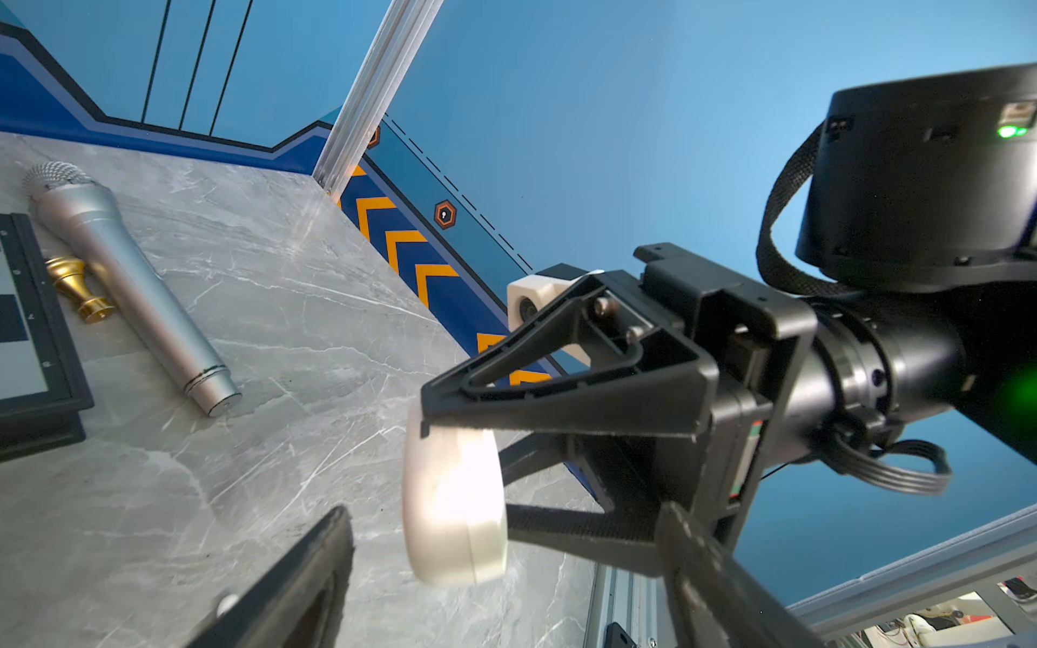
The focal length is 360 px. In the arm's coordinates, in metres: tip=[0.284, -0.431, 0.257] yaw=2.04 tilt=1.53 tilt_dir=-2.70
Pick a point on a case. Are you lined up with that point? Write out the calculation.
Case: pixel (455, 506)
Going straight down, the gripper lands at: (502, 527)
Offset right in the picture ≈ -0.013 m
Offset up in the picture ≈ 0.002 m
Picture right, in the arm's axes = (cos(yaw), sin(yaw)) = (cos(2.04), sin(2.04)) = (-0.452, 0.892)
Picture up, in the arm's axes = (-sin(yaw), cos(yaw)) = (-0.892, -0.452)
Move = offset right * picture right + offset up * picture up = -0.013 * (-0.452, 0.892) + 0.002 * (-0.892, -0.452) = (0.004, -0.013) m
Target = tip + move = (0.284, -0.431) + (0.004, -0.013) = (0.288, -0.444) m
Length of the move = sqrt(0.004^2 + (-0.013)^2) = 0.014 m
Lined up (within 0.02 m)? 0.014 < 0.02, so yes
